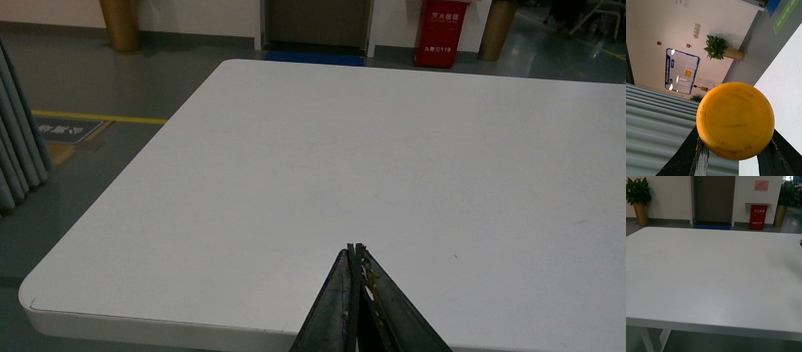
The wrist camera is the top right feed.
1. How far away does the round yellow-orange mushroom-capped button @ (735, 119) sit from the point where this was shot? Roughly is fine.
0.07 m
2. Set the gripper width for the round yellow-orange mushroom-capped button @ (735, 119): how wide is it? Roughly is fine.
0.04 m
